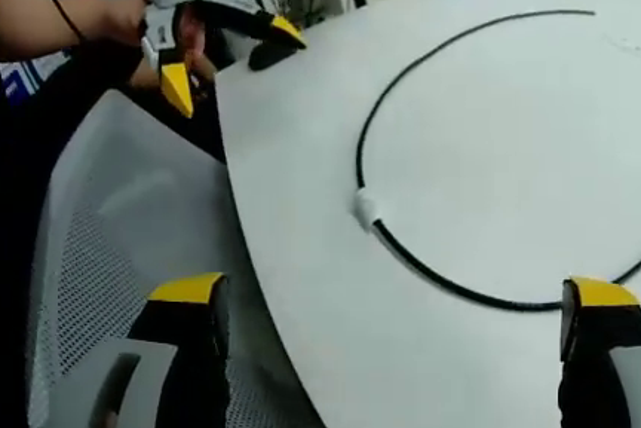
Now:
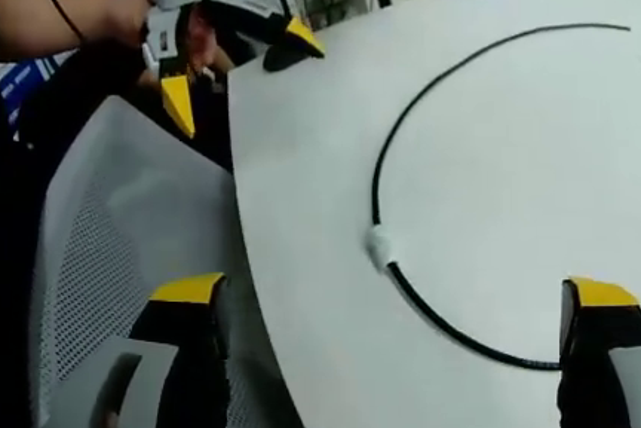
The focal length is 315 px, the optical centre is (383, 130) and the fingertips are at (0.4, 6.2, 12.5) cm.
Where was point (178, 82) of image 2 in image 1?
[178, 68]
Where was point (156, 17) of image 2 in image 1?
[153, 14]
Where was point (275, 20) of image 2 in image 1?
[260, 16]
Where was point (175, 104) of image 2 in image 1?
[176, 88]
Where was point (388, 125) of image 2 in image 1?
[368, 106]
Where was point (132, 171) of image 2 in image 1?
[131, 163]
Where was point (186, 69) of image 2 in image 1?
[184, 59]
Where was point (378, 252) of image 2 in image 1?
[364, 213]
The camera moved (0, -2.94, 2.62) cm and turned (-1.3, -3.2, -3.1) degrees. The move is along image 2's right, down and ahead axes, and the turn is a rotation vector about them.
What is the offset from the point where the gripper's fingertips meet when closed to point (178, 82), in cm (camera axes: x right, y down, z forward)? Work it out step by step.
Same point in image 1: (178, 68)
Lens distortion: too large to triangulate
Depth by eye ≈ 21.1 cm
Right of the camera ≈ -16.3 cm
Down from the camera ≈ -3.8 cm
From the fingertips = (right, down, depth) − fingertips = (-16.3, -3.8, 21.1) − (0.4, 6.2, 12.5) = (-16.7, -10.0, 8.6) cm
Between the fingers? no
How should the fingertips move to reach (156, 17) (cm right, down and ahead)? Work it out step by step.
Same point in image 1: (153, 14)
Lens distortion: too large to triangulate
Depth by eye ≈ 20.4 cm
Right of the camera ≈ -19.3 cm
Down from the camera ≈ -9.7 cm
From the fingertips = (right, down, depth) − fingertips = (-19.3, -9.7, 20.4) − (0.4, 6.2, 12.5) = (-19.7, -15.9, 7.9) cm
Between the fingers? no
